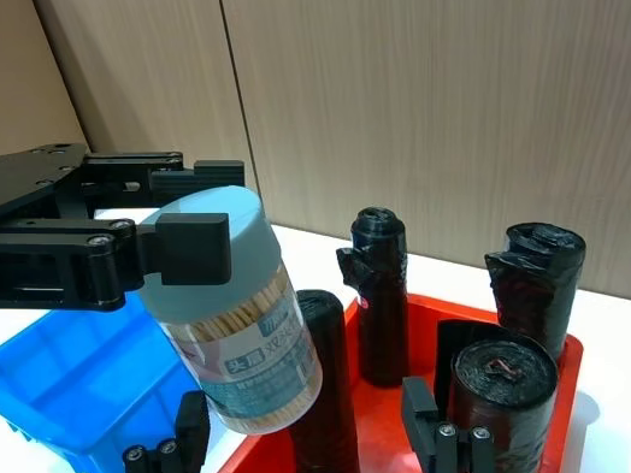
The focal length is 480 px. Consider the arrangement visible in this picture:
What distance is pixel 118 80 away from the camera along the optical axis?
75.5 cm

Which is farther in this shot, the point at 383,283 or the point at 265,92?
the point at 265,92

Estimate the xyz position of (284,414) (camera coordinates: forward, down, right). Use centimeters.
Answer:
(16.8, 6.4, -1.1)

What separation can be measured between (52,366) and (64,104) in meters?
0.55

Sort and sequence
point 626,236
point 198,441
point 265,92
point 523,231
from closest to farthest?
point 198,441 < point 523,231 < point 626,236 < point 265,92

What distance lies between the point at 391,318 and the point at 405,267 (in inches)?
1.76

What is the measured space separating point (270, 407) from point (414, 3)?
427mm

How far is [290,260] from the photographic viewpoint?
2.068 ft

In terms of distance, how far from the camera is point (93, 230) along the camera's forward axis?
0.13m

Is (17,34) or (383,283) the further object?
(17,34)

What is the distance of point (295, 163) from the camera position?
25.28 inches

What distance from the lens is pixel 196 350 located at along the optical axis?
149mm

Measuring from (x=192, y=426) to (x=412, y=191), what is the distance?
475 mm

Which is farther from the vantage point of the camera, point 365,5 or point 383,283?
point 365,5

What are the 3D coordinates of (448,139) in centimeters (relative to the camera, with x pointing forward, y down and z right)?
(51.1, -10.3, 14.0)

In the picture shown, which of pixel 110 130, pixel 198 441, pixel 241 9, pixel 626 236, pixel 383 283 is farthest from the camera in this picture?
pixel 110 130

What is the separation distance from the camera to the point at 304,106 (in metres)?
0.59

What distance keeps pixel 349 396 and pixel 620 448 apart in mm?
214

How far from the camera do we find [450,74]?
1.567ft

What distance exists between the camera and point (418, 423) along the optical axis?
0.13 metres

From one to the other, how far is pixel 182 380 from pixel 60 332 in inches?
6.51

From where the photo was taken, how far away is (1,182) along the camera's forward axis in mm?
149

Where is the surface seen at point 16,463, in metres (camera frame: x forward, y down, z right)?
(0.392, 0.198, -0.261)
